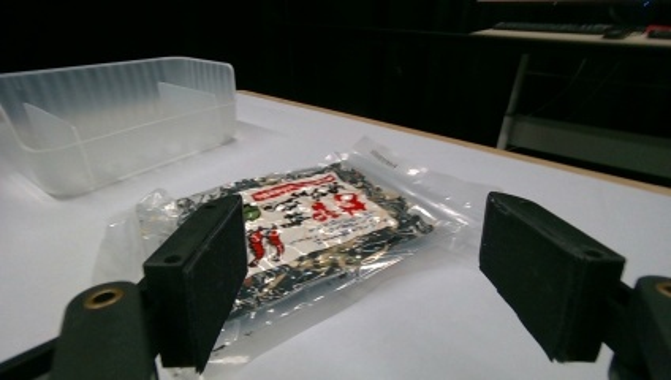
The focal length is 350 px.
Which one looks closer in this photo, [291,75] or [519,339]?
[519,339]

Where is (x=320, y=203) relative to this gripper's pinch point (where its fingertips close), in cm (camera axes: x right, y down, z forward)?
(-2.0, 0.4, 16.4)

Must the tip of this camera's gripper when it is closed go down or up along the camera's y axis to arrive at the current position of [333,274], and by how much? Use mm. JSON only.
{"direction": "down", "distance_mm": 45}

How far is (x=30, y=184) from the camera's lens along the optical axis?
1.117ft

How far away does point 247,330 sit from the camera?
191 mm

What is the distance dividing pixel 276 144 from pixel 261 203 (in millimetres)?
183

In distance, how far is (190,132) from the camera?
1.286 ft

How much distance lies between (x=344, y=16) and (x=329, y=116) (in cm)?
124.2

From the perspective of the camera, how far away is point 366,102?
175.5cm

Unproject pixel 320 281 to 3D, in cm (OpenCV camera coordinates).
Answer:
(-0.9, 5.5, 20.8)

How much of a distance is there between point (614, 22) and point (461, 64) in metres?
0.742

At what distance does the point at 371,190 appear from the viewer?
11.85 inches

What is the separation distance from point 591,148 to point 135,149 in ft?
5.732

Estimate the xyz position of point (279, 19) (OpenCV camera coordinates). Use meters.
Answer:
(-0.240, -0.735, 1.481)

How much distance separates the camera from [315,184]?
30.6cm

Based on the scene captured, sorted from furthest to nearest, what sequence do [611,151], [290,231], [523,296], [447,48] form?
[611,151]
[447,48]
[290,231]
[523,296]

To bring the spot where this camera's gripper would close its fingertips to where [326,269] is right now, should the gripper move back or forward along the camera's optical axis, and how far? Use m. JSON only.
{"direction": "forward", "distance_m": 0.101}

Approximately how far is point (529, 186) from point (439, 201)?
10.9 cm

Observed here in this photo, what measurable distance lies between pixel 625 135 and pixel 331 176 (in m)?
1.650

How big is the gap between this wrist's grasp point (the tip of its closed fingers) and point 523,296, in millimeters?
51

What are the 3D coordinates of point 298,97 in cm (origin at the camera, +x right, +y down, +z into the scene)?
(-18.3, -46.4, 172.5)

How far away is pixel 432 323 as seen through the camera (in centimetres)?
20.0

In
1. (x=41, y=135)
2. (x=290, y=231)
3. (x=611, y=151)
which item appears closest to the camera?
(x=290, y=231)

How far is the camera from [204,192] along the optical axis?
0.307 meters

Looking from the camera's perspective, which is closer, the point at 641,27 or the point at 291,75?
the point at 641,27

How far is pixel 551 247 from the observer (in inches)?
2.87

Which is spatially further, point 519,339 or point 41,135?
point 41,135
